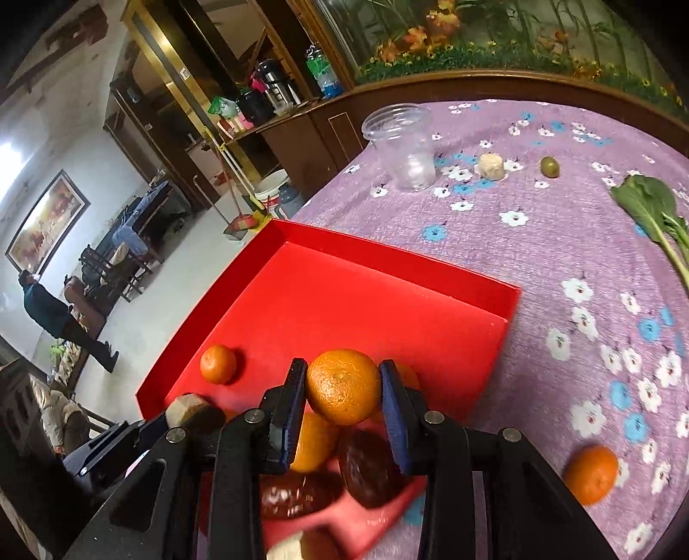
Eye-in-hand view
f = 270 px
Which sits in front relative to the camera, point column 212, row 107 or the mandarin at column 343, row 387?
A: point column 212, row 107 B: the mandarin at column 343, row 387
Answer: B: the mandarin at column 343, row 387
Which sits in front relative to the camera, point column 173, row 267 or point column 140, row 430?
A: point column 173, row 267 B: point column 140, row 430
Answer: B: point column 140, row 430
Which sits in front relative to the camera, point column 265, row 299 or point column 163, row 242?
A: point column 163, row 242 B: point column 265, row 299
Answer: B: point column 265, row 299
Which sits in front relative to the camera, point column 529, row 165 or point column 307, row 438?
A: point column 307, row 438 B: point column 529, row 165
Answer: A: point column 307, row 438
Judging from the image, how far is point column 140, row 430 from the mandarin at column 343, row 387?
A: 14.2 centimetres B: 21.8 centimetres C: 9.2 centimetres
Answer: A: 14.2 centimetres
